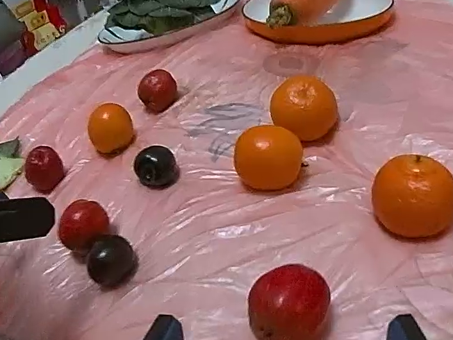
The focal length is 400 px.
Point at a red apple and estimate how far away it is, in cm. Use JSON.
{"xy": [289, 308], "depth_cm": 14.7}
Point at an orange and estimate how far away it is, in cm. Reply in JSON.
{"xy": [414, 195], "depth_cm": 18.0}
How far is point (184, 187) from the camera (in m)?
0.24
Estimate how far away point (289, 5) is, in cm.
34.4
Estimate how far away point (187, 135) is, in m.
0.28
